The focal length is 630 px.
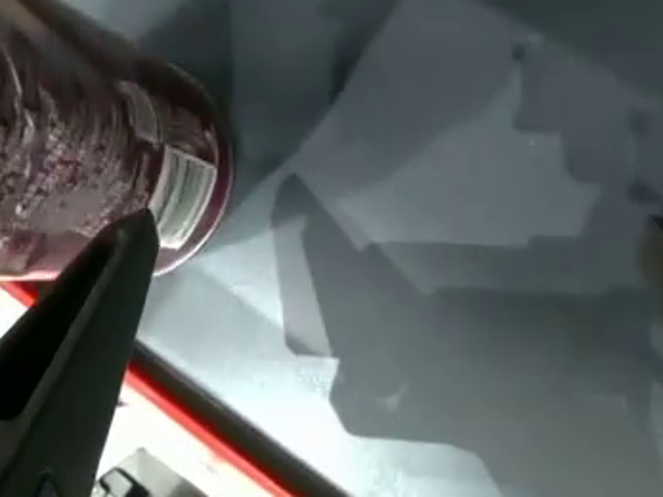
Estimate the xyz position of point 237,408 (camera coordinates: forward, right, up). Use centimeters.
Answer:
(19.6, -2.9, -5.0)

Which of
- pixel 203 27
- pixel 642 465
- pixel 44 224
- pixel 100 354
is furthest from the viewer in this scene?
pixel 203 27

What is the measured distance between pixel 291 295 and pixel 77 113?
9.2cm

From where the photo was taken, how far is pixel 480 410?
18.3 centimetres

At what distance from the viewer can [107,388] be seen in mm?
100

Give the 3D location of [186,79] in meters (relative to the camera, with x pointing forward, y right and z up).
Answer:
(0.186, -0.043, 0.050)

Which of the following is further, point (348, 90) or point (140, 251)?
point (348, 90)

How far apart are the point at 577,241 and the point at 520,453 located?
65 mm

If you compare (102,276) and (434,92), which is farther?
(434,92)

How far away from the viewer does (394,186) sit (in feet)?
0.638

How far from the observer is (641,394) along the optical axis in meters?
0.176

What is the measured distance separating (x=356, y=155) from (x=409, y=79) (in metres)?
0.029

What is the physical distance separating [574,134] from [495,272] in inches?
1.89

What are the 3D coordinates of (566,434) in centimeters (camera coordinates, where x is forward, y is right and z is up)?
(17.8, 6.8, -5.4)

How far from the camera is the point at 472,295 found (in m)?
0.187

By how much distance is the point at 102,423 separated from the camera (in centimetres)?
9.8

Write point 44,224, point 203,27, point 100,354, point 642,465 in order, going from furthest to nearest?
point 203,27 > point 642,465 > point 44,224 > point 100,354

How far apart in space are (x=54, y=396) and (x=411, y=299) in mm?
125

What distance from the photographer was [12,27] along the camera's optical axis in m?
0.108

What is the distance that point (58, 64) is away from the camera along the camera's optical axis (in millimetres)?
118

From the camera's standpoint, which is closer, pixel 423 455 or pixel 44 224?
pixel 44 224

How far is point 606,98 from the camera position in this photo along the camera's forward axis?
0.186 metres

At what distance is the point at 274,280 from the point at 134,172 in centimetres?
6.6
